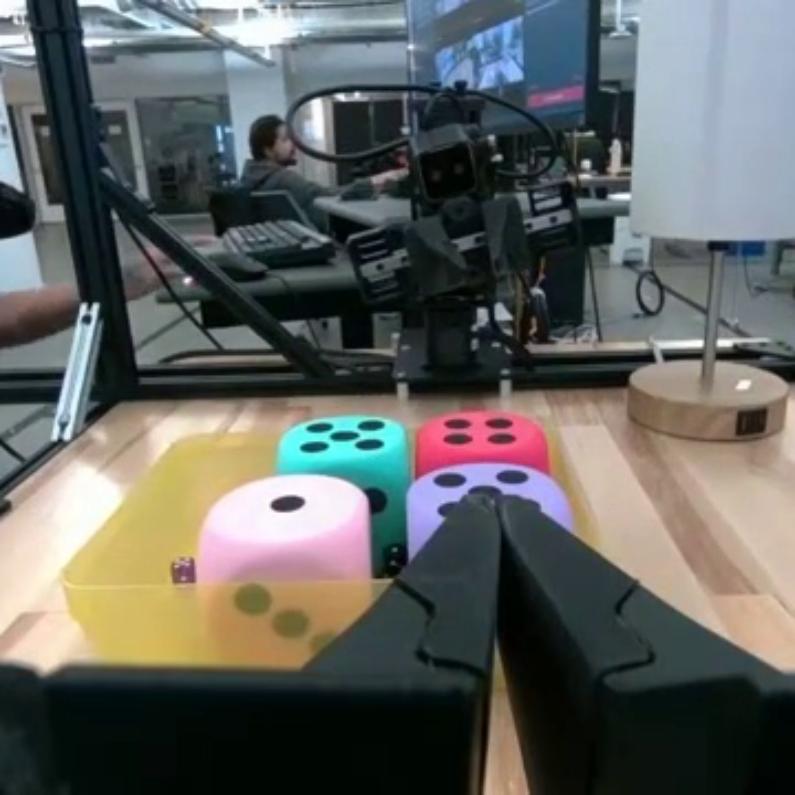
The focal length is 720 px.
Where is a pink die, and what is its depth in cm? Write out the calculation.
Position in the image: (283, 533)
Opposite edges: (202, 528), (369, 528)
Size in the image = 369 - 202 = 167 px
Actual size: about 7.9 cm
Distance from the camera = focal length * actual size / size in the image = 720 * 7.9 / 167 = 34.1 cm
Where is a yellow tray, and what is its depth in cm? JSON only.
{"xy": [230, 626], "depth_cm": 32.7}
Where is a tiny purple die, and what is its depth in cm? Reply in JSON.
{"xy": [471, 478], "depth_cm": 37.4}
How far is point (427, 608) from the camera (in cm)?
6.8
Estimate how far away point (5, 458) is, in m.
0.66
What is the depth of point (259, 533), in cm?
33.1
